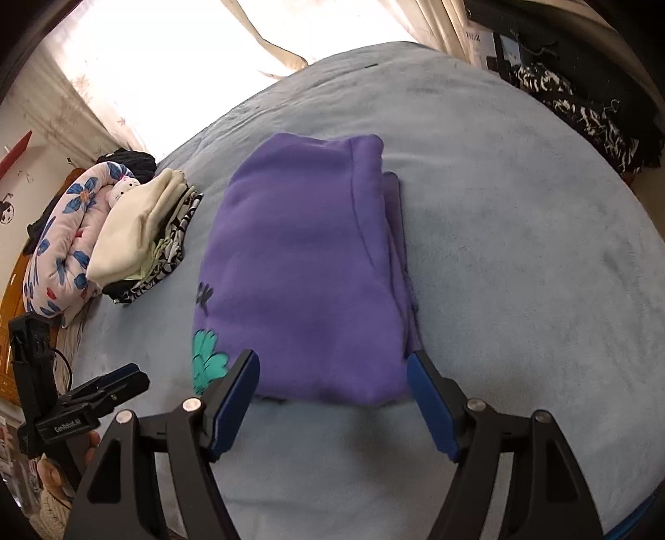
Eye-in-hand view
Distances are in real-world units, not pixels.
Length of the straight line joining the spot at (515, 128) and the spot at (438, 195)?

8.2 inches.

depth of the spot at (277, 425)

8.2 inches.

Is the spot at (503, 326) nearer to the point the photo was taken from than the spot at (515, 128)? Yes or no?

Yes.

